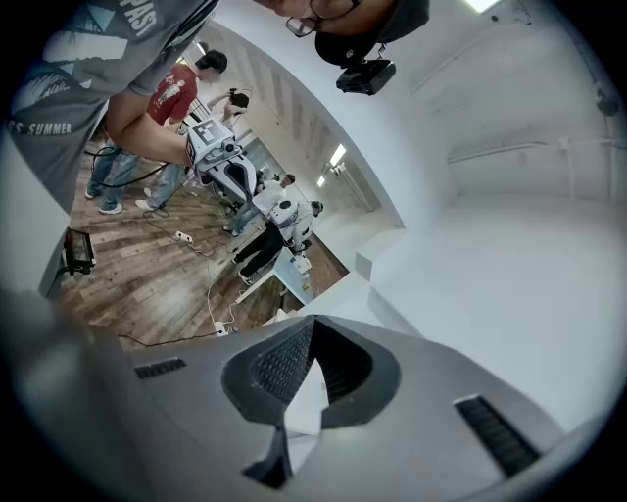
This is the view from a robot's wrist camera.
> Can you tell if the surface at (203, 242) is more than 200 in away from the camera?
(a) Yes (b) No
b
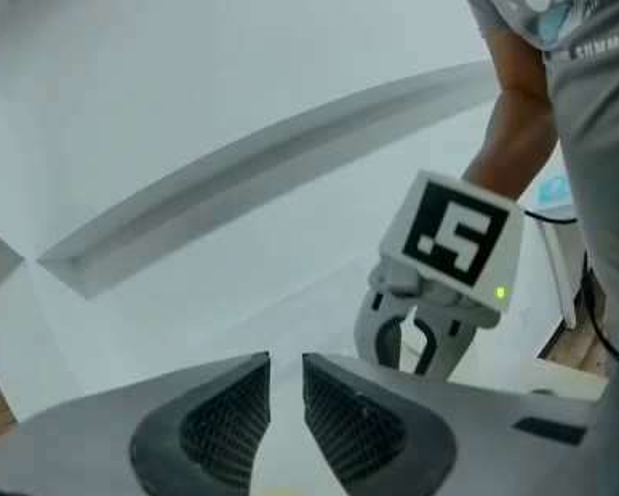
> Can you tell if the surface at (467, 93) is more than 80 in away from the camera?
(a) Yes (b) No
b
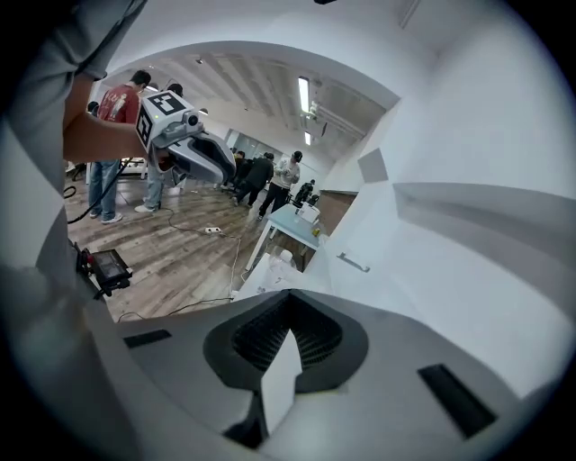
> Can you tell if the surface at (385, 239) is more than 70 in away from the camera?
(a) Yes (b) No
b
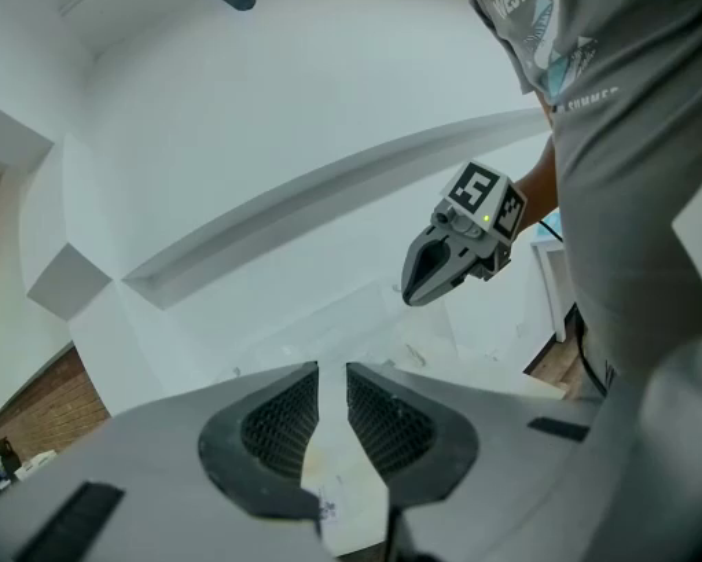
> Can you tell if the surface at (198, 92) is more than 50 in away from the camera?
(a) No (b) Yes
a
